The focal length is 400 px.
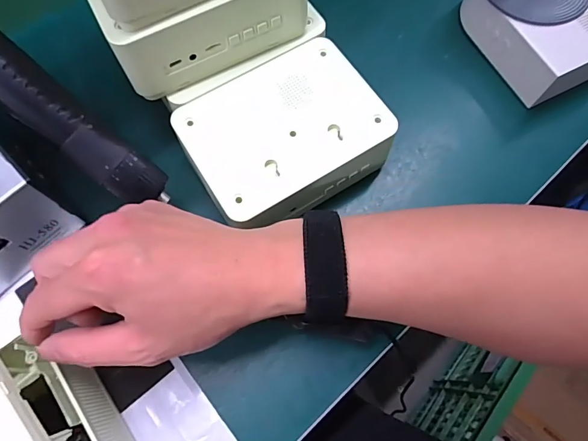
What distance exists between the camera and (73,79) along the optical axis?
1.170 feet

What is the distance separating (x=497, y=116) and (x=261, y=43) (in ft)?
0.727

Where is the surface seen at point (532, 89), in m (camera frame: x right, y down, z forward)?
(0.204, -0.112, 0.340)

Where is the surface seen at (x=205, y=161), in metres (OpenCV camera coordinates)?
(-0.061, -0.041, 0.276)

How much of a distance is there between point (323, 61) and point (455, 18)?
0.174 meters

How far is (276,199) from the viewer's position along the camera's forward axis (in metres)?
0.266

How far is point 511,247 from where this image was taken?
193 mm

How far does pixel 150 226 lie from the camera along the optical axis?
0.204m

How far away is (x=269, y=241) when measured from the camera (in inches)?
8.35

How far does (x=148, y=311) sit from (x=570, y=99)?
393mm

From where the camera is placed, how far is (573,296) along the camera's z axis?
18.4 centimetres

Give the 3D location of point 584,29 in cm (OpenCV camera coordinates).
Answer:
(24.0, -15.7, 32.8)

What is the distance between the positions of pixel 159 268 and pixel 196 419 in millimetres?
139

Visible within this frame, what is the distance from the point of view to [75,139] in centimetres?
25.1

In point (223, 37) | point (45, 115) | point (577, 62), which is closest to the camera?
point (45, 115)

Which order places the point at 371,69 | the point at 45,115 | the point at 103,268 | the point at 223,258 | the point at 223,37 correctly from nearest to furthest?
the point at 103,268
the point at 223,258
the point at 45,115
the point at 223,37
the point at 371,69

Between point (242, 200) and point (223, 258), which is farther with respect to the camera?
point (242, 200)

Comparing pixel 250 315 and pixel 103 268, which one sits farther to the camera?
pixel 250 315

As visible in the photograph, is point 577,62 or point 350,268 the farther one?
point 577,62

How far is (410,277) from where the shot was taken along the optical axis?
0.645ft

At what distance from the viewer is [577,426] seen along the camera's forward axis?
0.840m

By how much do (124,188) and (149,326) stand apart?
11.0 centimetres

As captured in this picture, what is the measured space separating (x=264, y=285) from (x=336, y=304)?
0.126 feet
